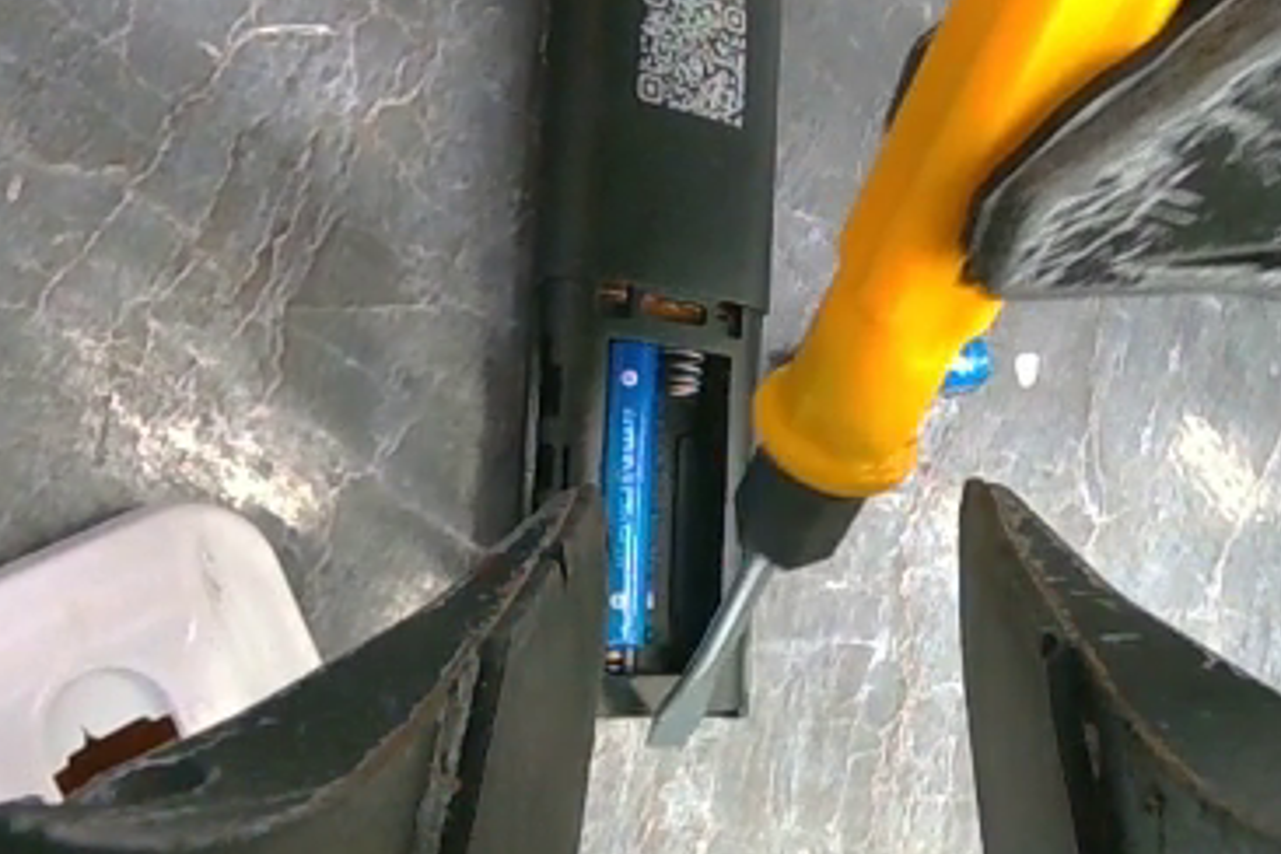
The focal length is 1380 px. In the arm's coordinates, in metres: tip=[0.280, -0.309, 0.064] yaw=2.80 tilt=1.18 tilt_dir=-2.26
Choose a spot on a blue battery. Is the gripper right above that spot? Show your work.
Blue battery: at (631, 362)
Going straight down, the gripper lands at: (777, 525)
Offset right in the picture ≈ 0.009 m, ignoring height (the point only appears left of the landing spot because of the viewpoint)
Offset up in the picture ≈ 0.025 m
Picture right, in the arm's axes = (cos(yaw), sin(yaw)) = (cos(2.80), sin(2.80)) = (-0.942, 0.335)
Picture up, in the arm's axes = (-sin(yaw), cos(yaw)) = (-0.335, -0.942)
Move = offset right × picture right + offset up × picture up = 0.009 × (-0.942, 0.335) + 0.025 × (-0.335, -0.942) = (-0.017, -0.021) m
New position = tip + move = (0.280, -0.309) + (-0.017, -0.021) = (0.263, -0.330) m
Distance to move = √((-0.017)² + (-0.021)²) = 0.027 m
Lined up (within 0.02 m)? 0.027 ≥ 0.02, so no
